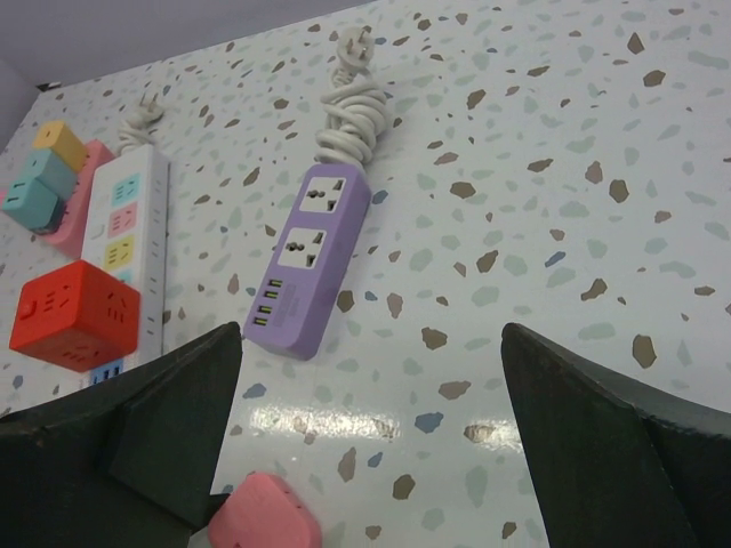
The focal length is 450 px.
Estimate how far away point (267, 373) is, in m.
0.342
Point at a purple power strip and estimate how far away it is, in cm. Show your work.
Position in the image: (292, 305)
Opposite edges: (275, 352), (344, 164)
Span in the image = sqrt((344 - 275)^2 + (352 - 164)^2) = 200 px
True span ≈ 15.9 cm
Depth = focal length * true span / span in the image = 450 * 15.9 / 200 = 35.8 cm
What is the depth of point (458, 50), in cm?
44.3
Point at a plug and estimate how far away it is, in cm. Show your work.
Position in the image: (356, 45)
Opposite edges: (355, 27), (355, 72)
Span in the image = 72 - 27 = 45 px
True span ≈ 3.8 cm
Depth = focal length * true span / span in the image = 450 * 3.8 / 45 = 38.0 cm
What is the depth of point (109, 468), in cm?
7.7
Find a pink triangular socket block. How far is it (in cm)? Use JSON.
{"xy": [263, 516], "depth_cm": 27.5}
